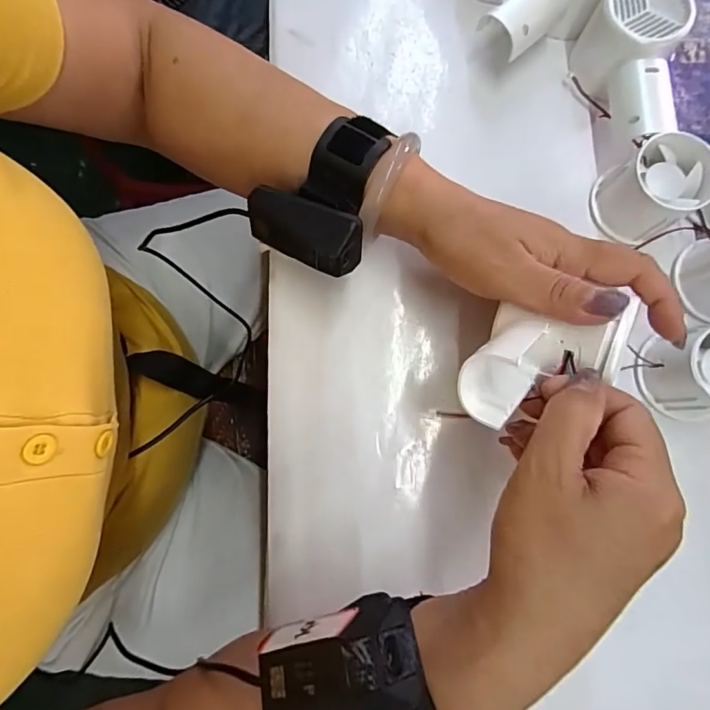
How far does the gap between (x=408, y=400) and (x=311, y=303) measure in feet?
0.293

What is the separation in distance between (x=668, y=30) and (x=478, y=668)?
14.50 inches

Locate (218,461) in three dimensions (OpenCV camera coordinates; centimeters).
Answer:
(-14.2, 10.9, 50.2)

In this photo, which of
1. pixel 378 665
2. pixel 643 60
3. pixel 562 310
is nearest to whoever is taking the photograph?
pixel 378 665

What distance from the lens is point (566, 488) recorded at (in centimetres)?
18.2

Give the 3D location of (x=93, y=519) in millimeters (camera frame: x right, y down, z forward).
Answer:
(-123, 77, 231)

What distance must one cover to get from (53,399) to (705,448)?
1.212ft

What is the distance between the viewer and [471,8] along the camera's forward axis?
0.343 meters

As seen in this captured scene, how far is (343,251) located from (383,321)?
74 mm

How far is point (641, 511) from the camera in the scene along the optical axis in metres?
0.175

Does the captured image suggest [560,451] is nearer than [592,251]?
Yes

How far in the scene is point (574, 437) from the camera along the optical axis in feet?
0.622

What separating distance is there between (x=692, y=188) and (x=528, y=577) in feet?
0.842

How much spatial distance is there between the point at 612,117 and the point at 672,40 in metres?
0.051

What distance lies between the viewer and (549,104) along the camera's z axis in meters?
0.328

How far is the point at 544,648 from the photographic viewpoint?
0.579ft

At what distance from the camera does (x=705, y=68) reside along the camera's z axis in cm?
32.9

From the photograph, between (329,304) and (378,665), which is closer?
(378,665)

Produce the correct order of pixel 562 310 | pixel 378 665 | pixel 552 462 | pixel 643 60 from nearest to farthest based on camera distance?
pixel 378 665 → pixel 552 462 → pixel 562 310 → pixel 643 60

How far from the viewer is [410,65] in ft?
1.098

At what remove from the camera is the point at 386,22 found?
1.109ft

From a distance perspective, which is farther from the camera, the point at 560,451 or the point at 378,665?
the point at 560,451

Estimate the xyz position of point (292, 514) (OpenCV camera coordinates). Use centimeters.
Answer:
(-3.8, 9.8, 30.0)
